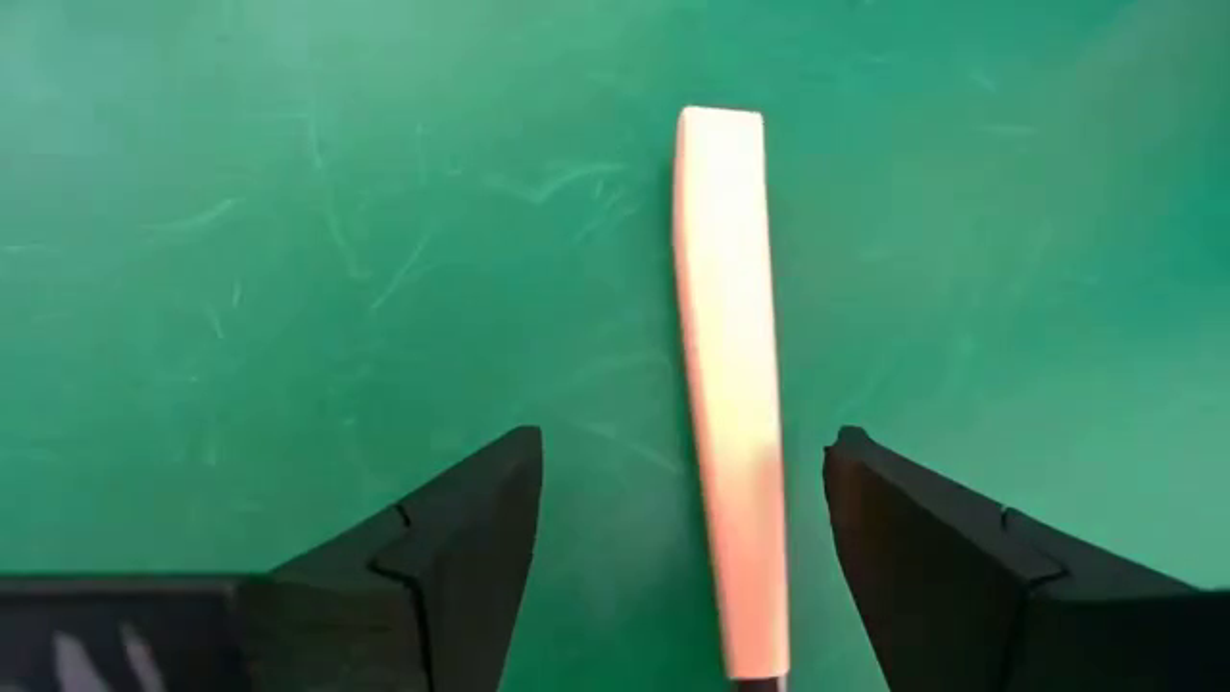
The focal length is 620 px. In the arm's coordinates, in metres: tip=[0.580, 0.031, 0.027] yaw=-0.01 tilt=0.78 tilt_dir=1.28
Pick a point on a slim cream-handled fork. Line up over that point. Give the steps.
Slim cream-handled fork: pixel (731, 366)
Going straight down, the gripper lands at: (648, 474)
Offset right in the image ≈ 0.011 m
Offset up in the image ≈ 0.019 m
Image right, in the arm's axes = (cos(yaw), sin(yaw)) = (cos(-0.01), sin(-0.01)) = (1.000, -0.010)
Image up, in the arm's axes = (-sin(yaw), cos(yaw)) = (0.010, 1.000)
Move = offset right × image right + offset up × image up = 0.011 × (1.000, -0.010) + 0.019 × (0.010, 1.000) = (0.011, 0.019) m
Target = tip + move = (0.580, 0.031) + (0.011, 0.019) = (0.591, 0.050) m
Length of the move = √(0.011² + 0.019²) = 0.022 m
Lined up already (within 0.02 m)? 0.022 ≥ 0.02, so no
